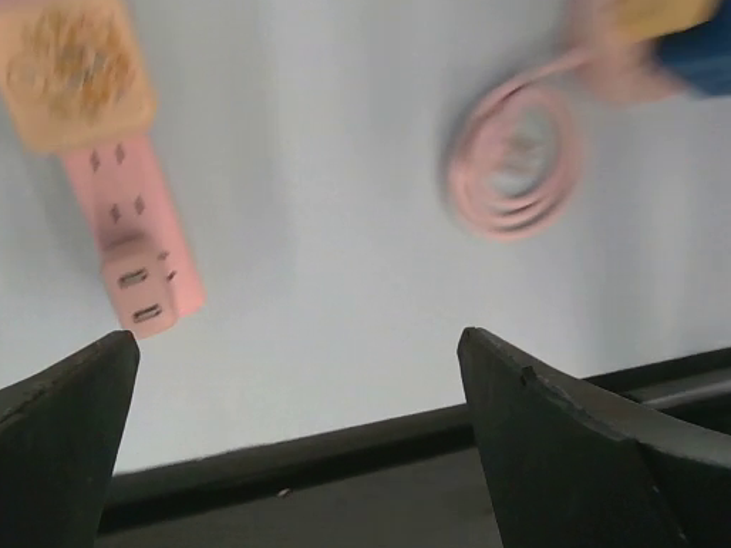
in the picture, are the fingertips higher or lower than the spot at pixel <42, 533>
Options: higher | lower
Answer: higher
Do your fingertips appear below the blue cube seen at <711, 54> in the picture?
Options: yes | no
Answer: yes
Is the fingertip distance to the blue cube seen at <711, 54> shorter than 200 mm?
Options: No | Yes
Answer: No
